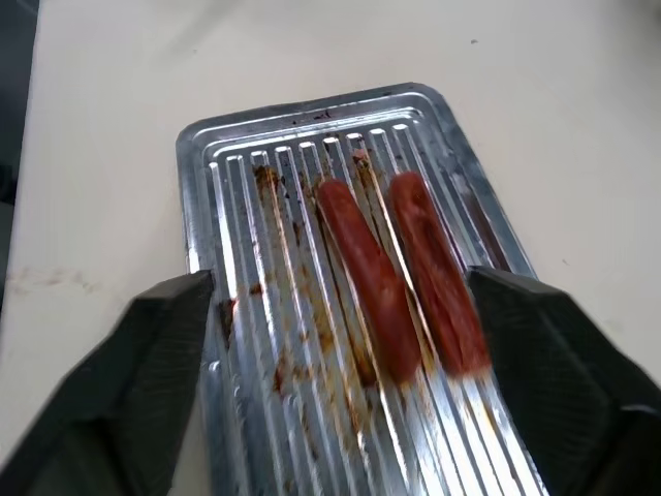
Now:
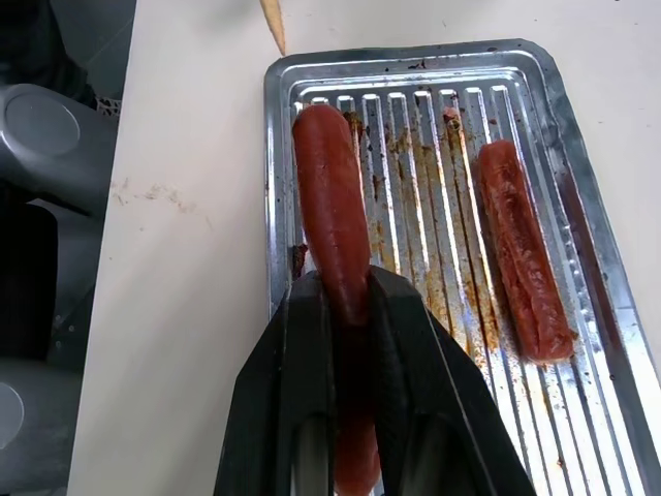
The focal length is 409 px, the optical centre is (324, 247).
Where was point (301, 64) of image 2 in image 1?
[211, 127]
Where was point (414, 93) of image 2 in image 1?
[323, 140]
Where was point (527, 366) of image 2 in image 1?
[465, 385]
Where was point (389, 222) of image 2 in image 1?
[314, 264]
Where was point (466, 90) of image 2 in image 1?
[370, 132]
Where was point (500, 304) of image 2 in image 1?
[428, 326]
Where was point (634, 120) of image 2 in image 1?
[523, 140]
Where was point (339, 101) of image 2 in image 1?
[252, 157]
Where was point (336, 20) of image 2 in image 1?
[244, 84]
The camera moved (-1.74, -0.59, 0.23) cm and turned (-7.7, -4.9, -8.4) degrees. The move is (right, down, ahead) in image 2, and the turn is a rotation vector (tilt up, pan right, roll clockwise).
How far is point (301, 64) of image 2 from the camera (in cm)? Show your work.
In image 1: (211, 127)
Lens distortion: small
Without the rotation = (211, 127) rotated by (7.7, 4.9, 8.4) degrees = (266, 54)
Shift in x = 266 - 301 = -35 px
Pixels from centre = 266 - 324 = -58 px
Depth = (focal length * move right - pixels from centre * move ahead) / shift = (409 * (-1.74) - (-58) * 0.23) / (-35) = (-711.66 - (-13.34)) / (-35) = -698.32 / (-35) = 20.0 cm
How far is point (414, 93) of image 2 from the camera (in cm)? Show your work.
In image 1: (323, 140)
Lens distortion: small
Without the rotation = (323, 140) rotated by (7.7, 4.9, 8.4) degrees = (379, 82)
Shift in x = 379 - 414 = -35 px
Pixels from centre = 379 - 324 = 55 px
Depth = (focal length * move right - pixels from centre * move ahead) / shift = (409 * (-1.74) - 55 * 0.23) / (-35) = (-711.66 - 12.65) / (-35) = -724.31 / (-35) = 20.7 cm
